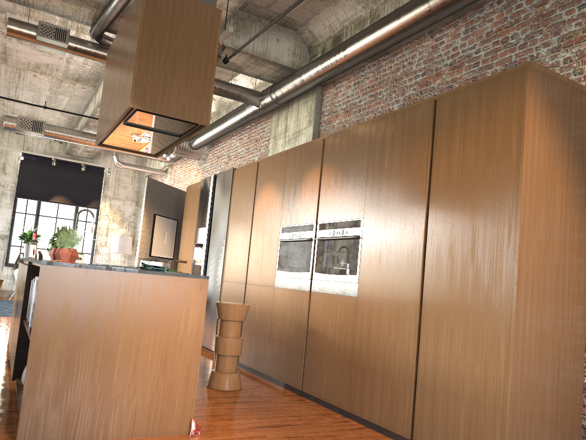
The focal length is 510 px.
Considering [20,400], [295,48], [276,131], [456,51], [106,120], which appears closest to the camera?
[20,400]

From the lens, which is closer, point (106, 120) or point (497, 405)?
point (497, 405)

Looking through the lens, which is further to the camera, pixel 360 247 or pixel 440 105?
pixel 360 247

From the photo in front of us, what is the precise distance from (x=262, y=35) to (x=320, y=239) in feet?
12.6

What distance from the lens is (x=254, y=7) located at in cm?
754

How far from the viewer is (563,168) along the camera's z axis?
12.6 ft

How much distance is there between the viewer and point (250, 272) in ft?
23.8

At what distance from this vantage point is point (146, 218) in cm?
1040

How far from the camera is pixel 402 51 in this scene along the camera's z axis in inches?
251

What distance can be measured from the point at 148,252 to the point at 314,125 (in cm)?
473

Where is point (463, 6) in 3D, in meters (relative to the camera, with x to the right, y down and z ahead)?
(1.72, -2.32, 5.11)

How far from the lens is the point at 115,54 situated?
488 centimetres

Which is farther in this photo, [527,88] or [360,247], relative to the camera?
[360,247]

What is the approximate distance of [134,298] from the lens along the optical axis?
385 cm

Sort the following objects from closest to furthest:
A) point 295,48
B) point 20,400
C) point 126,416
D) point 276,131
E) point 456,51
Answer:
point 126,416, point 20,400, point 456,51, point 295,48, point 276,131

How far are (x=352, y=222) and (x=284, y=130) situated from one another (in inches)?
151

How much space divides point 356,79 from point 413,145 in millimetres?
2901

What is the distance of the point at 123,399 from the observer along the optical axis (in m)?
3.79

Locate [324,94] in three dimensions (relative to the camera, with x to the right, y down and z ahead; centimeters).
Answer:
(49, -219, 787)

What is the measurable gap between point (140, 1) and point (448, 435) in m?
4.18

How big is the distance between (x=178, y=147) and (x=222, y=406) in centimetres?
822

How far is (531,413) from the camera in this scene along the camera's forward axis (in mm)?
3572

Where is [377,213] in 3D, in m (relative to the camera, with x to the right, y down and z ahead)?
(0.82, -0.22, 4.95)
